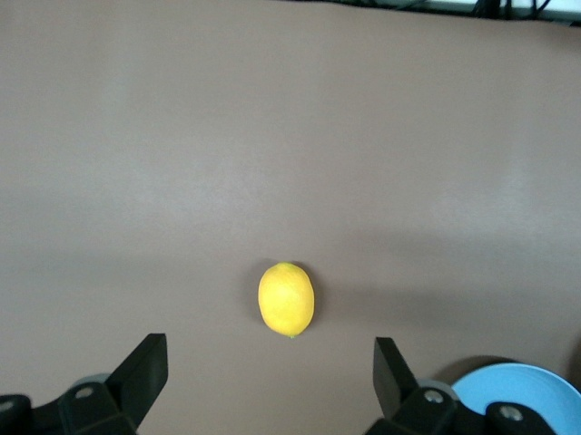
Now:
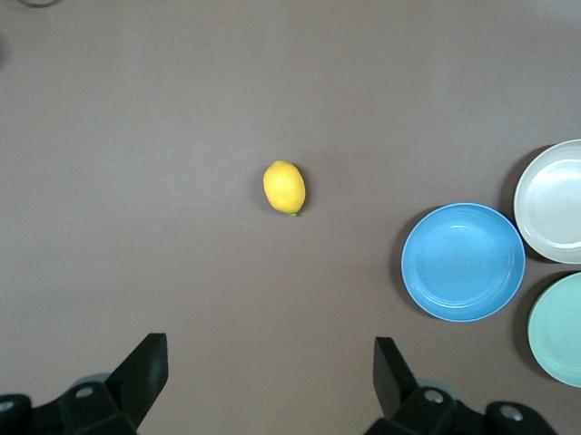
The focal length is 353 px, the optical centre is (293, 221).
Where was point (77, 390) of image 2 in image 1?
on the gripper
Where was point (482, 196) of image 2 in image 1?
[553, 355]
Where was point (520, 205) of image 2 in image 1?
out of view
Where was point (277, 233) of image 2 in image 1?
[264, 353]
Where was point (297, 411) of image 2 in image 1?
out of view
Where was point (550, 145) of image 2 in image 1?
out of view
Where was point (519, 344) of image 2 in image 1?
out of view
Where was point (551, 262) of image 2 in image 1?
out of view
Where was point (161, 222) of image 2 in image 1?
[107, 307]
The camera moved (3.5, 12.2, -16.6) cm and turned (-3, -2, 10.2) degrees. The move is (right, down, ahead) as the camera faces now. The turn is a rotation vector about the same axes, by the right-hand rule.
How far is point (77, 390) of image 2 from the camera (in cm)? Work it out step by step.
Same point in image 1: it moves with the camera, so can't triangulate
Estimated depth ≈ 10.8 cm
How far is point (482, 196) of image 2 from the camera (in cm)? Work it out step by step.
Same point in image 1: (553, 355)
Lens distortion: small
With the camera's turn undone = (553, 355) rotated by (3, 2, -10.2) degrees = (587, 288)
Disparity in x = 587 - 482 = 105 px
Pixels from centre = 587 - 293 = 294 px
Depth = (focal length × move right - pixels from centre × move ahead) / disparity = (353 × 3.5 - 294 × (-16.6)) / 105 = (1235.5 - (-4880.4)) / 105 = 6115.9 / 105 = 58.2 cm
